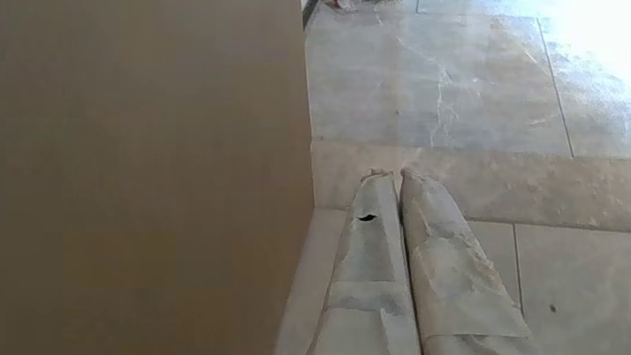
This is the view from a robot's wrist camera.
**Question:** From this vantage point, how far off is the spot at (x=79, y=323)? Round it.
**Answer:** About 0.4 meters.

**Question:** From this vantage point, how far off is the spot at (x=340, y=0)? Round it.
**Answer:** About 2.0 meters.

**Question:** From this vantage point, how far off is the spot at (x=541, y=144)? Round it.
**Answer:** About 1.3 meters.

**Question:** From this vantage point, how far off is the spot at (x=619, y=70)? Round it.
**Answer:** About 1.6 meters.

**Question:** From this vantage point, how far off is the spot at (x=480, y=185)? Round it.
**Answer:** About 1.2 meters.

